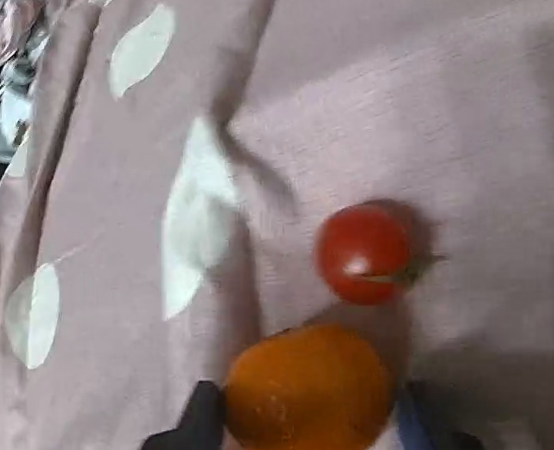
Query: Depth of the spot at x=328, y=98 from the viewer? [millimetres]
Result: Maybe 139 mm.
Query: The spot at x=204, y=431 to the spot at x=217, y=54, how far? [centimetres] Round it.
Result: Best guess: 15 cm.
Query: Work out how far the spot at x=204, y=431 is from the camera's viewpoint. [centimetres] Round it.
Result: The depth is 9 cm.
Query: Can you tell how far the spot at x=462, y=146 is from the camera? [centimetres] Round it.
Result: 12 cm, roughly.
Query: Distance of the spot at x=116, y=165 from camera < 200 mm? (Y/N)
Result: N
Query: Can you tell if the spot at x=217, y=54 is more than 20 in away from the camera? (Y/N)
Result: N
